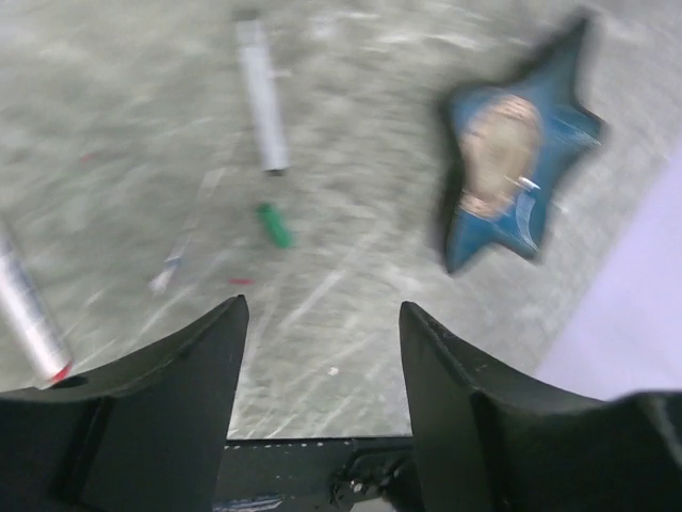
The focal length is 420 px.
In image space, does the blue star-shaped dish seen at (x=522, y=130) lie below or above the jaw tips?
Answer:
above
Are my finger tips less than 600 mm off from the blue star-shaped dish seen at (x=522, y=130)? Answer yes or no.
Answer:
yes
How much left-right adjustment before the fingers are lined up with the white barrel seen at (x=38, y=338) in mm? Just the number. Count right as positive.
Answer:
-149
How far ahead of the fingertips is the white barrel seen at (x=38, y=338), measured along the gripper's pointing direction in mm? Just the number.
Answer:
20
